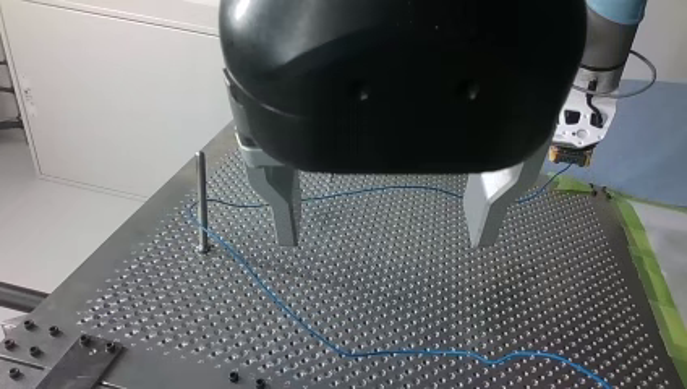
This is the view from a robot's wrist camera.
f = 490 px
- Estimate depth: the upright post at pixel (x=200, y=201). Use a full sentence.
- The range from the camera to the upright post at pixel (x=200, y=201) is 66.1 centimetres.
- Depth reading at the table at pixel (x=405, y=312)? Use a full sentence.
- Along the camera's viewing axis, the table at pixel (x=405, y=312) is 65.9 centimetres out.
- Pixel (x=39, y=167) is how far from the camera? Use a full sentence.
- Measured from the camera, pixel (x=39, y=167) is 192.1 centimetres away.
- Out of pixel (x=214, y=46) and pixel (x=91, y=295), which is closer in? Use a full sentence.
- For pixel (x=214, y=46) versus pixel (x=91, y=295), closer to the camera is pixel (x=91, y=295).
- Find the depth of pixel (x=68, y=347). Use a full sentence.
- The photo places pixel (x=68, y=347) at a depth of 54.1 centimetres.
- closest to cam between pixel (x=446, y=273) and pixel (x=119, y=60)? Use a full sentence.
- Of pixel (x=446, y=273) and pixel (x=119, y=60), the one in front from the camera's view is pixel (x=446, y=273).
